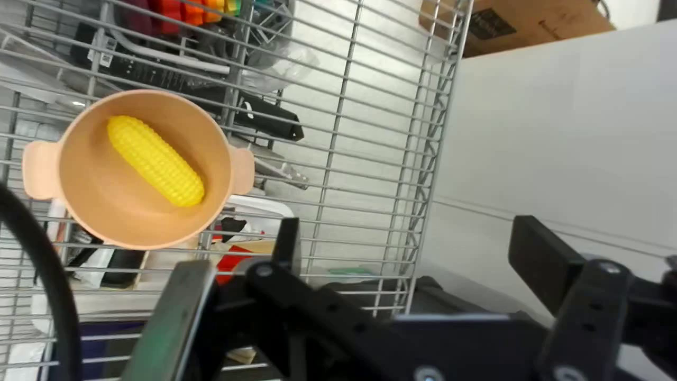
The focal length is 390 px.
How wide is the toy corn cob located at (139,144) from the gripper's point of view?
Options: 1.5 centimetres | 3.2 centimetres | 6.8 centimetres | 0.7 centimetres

3.2 centimetres

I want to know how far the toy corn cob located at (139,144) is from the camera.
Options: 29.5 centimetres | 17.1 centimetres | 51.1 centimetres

29.5 centimetres

